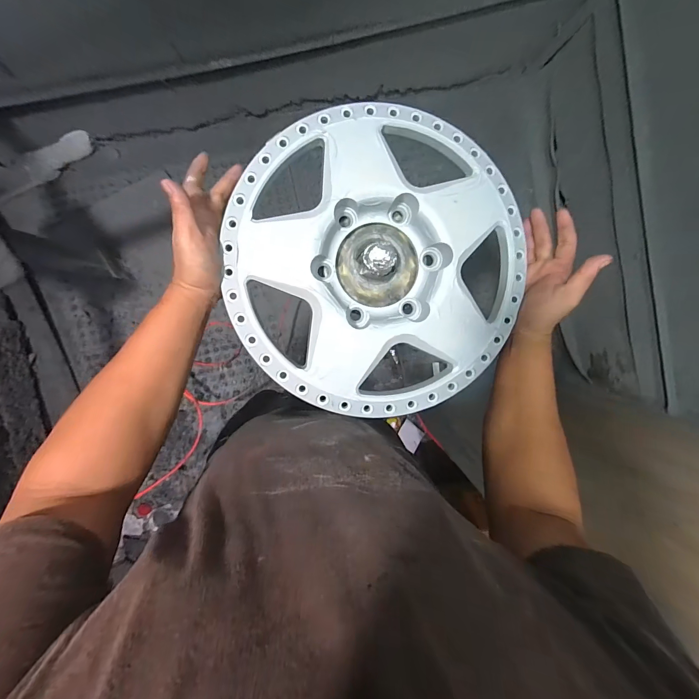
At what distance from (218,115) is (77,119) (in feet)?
1.421

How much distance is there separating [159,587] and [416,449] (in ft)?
4.462

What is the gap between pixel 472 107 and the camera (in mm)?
1377

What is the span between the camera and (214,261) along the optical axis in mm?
383

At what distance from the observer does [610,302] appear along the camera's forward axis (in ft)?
3.838

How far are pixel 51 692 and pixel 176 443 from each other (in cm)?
136.3

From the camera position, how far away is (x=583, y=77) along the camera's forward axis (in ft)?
3.459

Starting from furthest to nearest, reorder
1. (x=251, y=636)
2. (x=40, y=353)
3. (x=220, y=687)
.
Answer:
(x=40, y=353), (x=251, y=636), (x=220, y=687)

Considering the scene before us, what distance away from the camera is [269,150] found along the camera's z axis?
15.24 inches

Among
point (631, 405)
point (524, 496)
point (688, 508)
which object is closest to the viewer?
point (524, 496)

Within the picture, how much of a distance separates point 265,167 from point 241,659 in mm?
423

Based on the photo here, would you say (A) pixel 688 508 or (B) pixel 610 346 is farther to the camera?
(B) pixel 610 346

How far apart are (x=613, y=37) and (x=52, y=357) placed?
2136 millimetres

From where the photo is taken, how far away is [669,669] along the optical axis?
0.665 feet

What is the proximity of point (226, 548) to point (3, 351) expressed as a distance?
4.575 feet

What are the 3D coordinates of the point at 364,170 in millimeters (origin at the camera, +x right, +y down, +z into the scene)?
(18, -213, 391)

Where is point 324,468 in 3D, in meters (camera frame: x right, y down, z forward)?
(-0.022, 0.103, 0.314)

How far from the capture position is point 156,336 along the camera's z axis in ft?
1.188

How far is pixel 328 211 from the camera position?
1.262ft

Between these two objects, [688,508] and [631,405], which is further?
[631,405]

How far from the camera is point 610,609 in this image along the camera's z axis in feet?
0.762

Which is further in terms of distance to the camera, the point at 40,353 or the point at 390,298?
the point at 40,353

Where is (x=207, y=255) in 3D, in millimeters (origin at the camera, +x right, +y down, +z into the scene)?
(-155, -105, 368)
